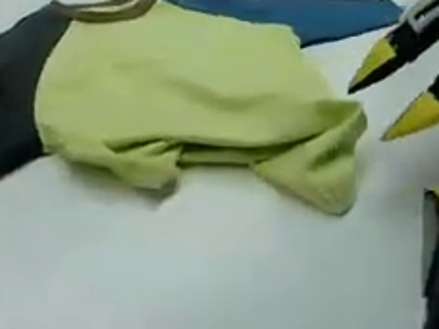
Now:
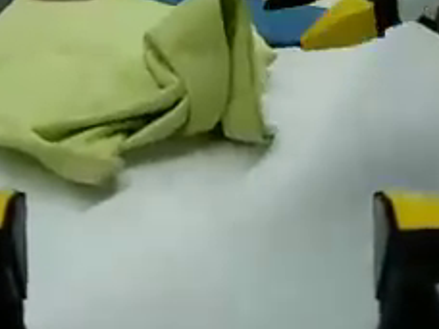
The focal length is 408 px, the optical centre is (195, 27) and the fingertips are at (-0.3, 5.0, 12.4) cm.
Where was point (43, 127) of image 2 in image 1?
[112, 141]
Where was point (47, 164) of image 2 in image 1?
[119, 174]
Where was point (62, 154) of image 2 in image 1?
[131, 164]
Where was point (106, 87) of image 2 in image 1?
[164, 99]
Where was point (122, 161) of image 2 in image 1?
[182, 165]
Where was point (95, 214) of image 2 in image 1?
[160, 216]
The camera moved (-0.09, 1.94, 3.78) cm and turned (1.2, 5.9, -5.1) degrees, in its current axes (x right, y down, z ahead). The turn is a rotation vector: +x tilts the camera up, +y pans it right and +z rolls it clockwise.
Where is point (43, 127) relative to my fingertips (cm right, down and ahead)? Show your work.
Match in image 1: (112, 141)
Lens distortion: too large to triangulate
Depth by eye ≈ 22.3 cm
Right of the camera ≈ -9.0 cm
Down from the camera ≈ 5.9 cm
From the fingertips = (right, down, depth) − fingertips = (-9.0, 5.9, 22.3) − (-0.3, 5.0, 12.4) = (-8.7, 0.9, 9.9) cm
Between the fingers? no
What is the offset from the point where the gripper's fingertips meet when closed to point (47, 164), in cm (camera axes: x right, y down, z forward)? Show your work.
Match in image 1: (119, 174)
Lens distortion: too large to triangulate
Depth by eye ≈ 20.3 cm
Right of the camera ≈ -8.1 cm
Down from the camera ≈ 7.5 cm
From the fingertips = (right, down, depth) − fingertips = (-8.1, 7.5, 20.3) − (-0.3, 5.0, 12.4) = (-7.8, 2.5, 7.9) cm
Between the fingers? no
